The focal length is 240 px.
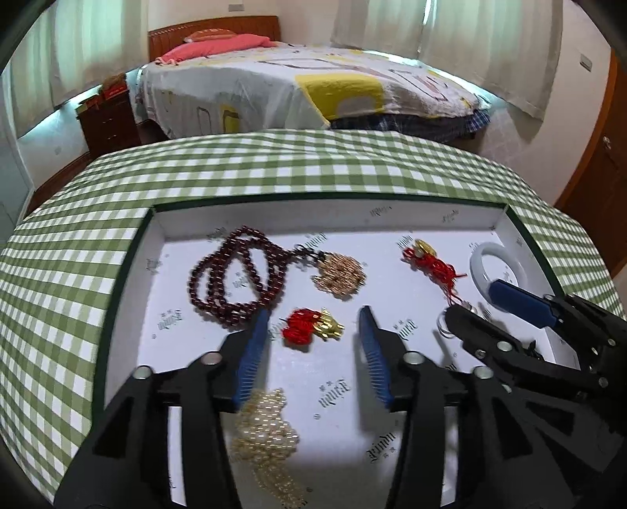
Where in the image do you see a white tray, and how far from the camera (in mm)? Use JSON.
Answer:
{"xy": [274, 219], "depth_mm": 171}

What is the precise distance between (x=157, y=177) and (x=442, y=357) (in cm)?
31.8

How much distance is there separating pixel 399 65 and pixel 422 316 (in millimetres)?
1343

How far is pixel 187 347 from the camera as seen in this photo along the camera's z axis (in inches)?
4.75

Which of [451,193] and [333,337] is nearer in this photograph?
[333,337]

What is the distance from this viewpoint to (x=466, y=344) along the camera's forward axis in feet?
0.319

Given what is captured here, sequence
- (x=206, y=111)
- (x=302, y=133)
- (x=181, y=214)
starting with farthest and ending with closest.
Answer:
(x=206, y=111)
(x=302, y=133)
(x=181, y=214)

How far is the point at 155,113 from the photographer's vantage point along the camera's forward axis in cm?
102.7

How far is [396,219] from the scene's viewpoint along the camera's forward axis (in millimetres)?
187

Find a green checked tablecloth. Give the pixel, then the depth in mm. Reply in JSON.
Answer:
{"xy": [274, 165], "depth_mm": 243}

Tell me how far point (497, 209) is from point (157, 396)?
0.942 ft

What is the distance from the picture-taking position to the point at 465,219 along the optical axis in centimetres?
19.5

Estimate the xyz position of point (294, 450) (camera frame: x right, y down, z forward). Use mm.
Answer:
(-10, 100, 91)

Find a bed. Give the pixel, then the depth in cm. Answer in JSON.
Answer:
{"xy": [314, 90], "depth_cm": 32.6}

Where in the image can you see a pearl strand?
(266,430)

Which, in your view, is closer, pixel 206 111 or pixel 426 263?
pixel 426 263

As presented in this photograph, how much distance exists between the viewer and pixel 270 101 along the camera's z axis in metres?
0.359

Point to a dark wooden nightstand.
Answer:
[106,121]

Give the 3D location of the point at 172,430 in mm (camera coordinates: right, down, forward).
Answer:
(-77, 97, 88)

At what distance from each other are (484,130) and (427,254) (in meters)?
1.582

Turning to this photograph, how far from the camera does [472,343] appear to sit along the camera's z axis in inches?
3.65

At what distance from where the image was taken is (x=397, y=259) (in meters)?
0.173
